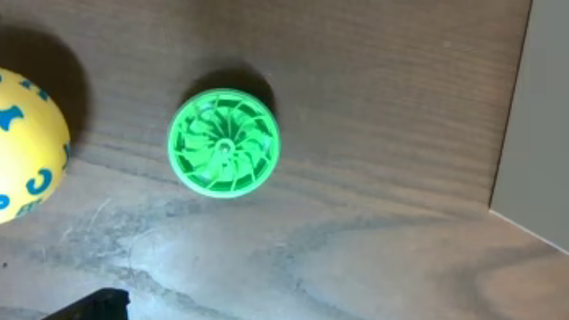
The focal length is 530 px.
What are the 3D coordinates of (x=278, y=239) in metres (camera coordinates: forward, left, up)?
(0.293, 0.002, -0.042)

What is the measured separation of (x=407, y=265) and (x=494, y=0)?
16.1 centimetres

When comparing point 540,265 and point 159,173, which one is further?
point 540,265

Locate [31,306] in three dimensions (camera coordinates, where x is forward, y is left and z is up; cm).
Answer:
(28.6, 12.0, -7.1)

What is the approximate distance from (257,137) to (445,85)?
112 mm

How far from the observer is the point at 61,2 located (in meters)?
0.26

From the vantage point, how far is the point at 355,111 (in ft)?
0.94

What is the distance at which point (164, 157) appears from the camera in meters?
0.28

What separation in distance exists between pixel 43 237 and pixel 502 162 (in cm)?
24.5

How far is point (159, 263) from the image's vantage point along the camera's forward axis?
0.947 feet

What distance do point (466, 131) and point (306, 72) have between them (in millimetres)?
99

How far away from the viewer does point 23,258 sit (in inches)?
11.06

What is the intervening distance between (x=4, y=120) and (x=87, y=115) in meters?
0.06

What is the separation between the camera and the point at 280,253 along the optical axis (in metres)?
0.29

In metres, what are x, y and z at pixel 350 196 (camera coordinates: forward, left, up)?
(0.294, -0.037, -0.020)

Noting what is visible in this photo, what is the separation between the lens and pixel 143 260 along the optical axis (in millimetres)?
288

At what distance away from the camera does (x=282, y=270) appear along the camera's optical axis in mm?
297

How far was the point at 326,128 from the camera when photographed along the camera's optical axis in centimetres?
28.6

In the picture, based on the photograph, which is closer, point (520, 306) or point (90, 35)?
point (90, 35)

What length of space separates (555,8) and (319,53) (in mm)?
128

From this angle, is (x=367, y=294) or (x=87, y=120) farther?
(x=367, y=294)
